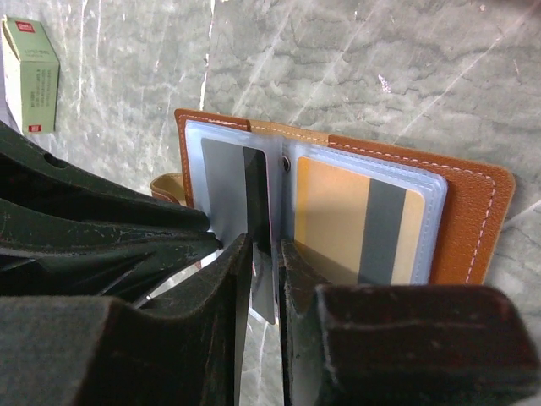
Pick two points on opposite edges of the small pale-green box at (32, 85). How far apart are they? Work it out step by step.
Real span ~ 11.9 cm
Edges: (28, 20), (35, 133)
Apparent span = sqrt((35 - 28)**2 + (133 - 20)**2) = 113 px
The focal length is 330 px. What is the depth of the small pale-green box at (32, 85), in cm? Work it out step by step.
Distance from the camera = focal length * real span / apparent span = 330 * 11.9 / 113 = 34.8 cm
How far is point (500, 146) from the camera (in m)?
0.089
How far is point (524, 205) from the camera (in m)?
0.088
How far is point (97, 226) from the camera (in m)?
0.132
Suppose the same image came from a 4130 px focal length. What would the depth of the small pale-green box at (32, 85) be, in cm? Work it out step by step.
Distance from the camera = focal length * real span / apparent span = 4130 * 11.9 / 113 = 434.9 cm
